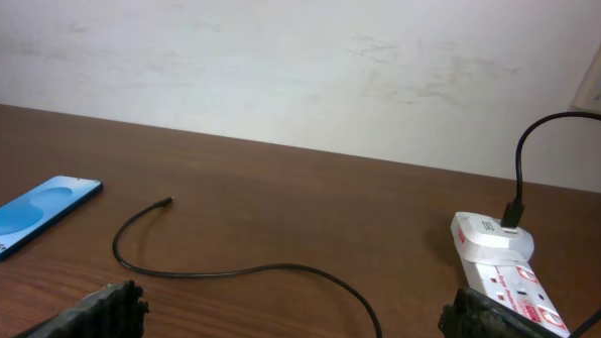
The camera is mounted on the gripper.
Q: Turning the image 90 degrees clockwise, in which half would the white adapter seen at column 494, row 247 land, top or bottom?
A: Bottom
Q: Is the phone seen at column 19, row 221 inside a full-height crop that spans from the image's right edge to the gripper?
A: No
Q: If a pointer moved straight across the picture from right to left, would it pass the phone seen at column 19, row 221 before the white adapter seen at column 494, row 247?
A: No
